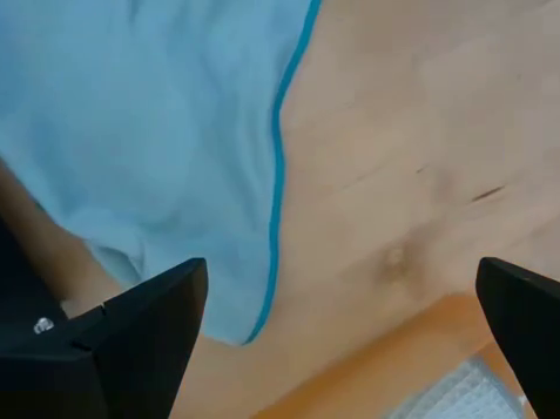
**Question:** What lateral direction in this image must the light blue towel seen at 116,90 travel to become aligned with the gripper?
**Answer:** right

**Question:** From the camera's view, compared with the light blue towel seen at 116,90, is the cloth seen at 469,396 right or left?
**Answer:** right

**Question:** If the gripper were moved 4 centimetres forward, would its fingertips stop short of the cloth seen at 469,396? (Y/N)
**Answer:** Y

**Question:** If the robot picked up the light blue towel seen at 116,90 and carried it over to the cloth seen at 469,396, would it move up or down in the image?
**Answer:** down

